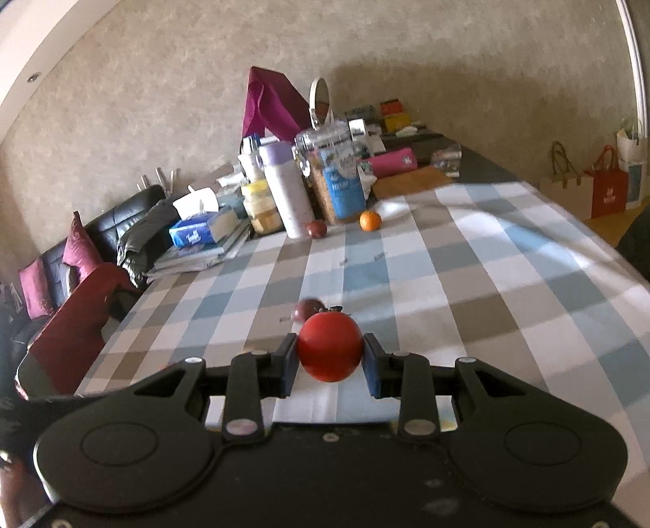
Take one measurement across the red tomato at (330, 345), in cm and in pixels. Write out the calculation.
True size ≈ 3.2 cm
Opposite edges: (330, 311), (330, 381)
Size in the image = 381 − 311 = 70 px
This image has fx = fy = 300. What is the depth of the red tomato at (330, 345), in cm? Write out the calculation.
Distance from the camera = focal length × true size ÷ size in the image = 300 × 3.2 ÷ 70 = 13.7 cm
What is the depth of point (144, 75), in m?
1.377
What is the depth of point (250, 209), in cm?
65.5
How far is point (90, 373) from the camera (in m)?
0.402
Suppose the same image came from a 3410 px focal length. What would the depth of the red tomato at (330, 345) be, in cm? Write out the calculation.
Distance from the camera = focal length × true size ÷ size in the image = 3410 × 3.2 ÷ 70 = 155.9 cm
